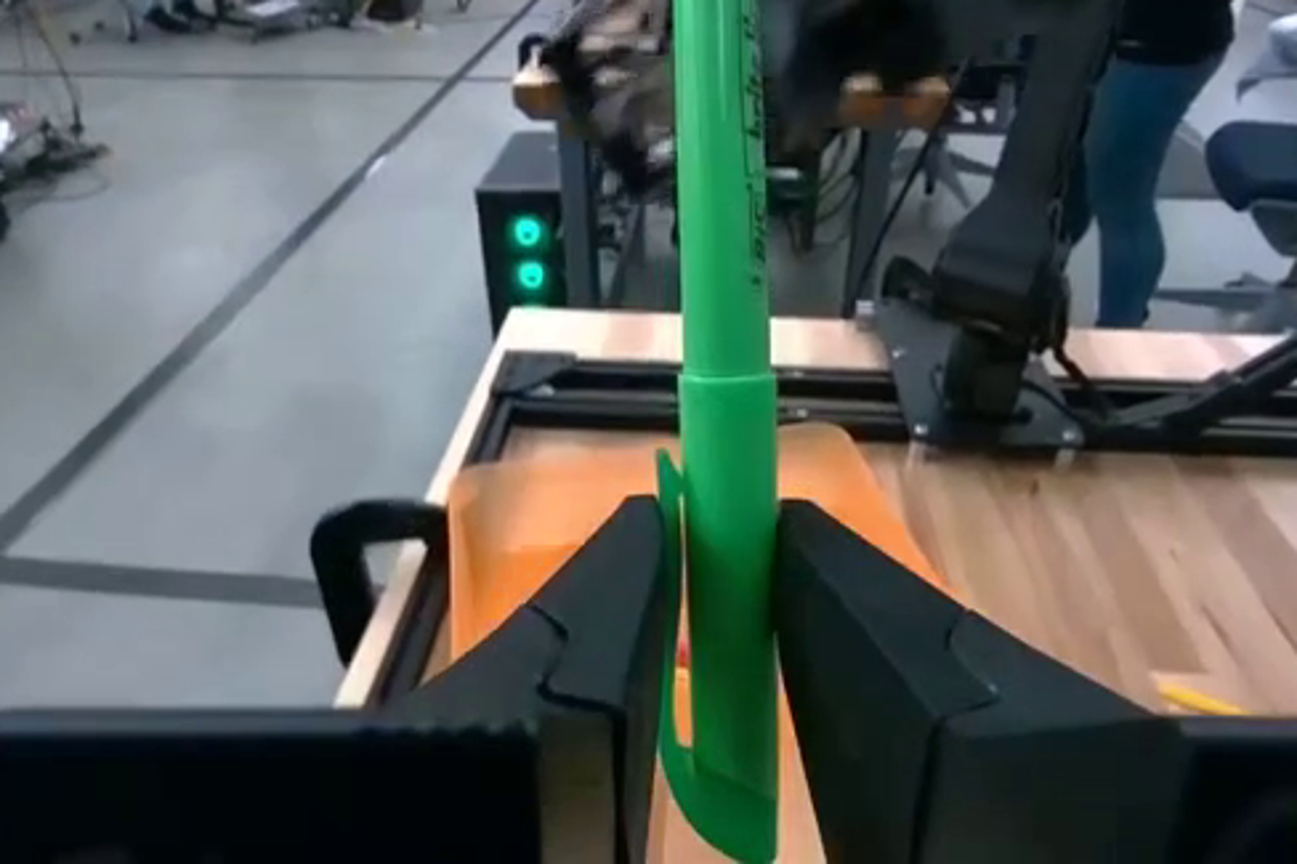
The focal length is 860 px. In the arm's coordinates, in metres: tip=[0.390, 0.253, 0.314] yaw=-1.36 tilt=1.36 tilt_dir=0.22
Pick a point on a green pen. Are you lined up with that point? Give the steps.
Green pen: at (718, 307)
Spot straight below the gripper: (734, 543)
Gap right in the image ~ -0.001 m
Gap up in the image ~ 0.005 m
Image right, in the arm's axes = (cos(yaw), sin(yaw)) = (cos(-1.36), sin(-1.36)) = (0.209, -0.978)
Image up, in the arm's axes = (-sin(yaw), cos(yaw)) = (0.978, 0.209)
Move = gap right * image right + gap up * image up = -0.001 * (0.209, -0.978) + 0.005 * (0.978, 0.209) = (0.005, 0.002) m
Goal = tip + move = (0.390, 0.253) + (0.005, 0.002) = (0.395, 0.255) m
Distance to move = sqrt(0.005**2 + 0.002**2) = 0.005 m
Lined up (within 0.02 m)? 0.005 < 0.02, so yes
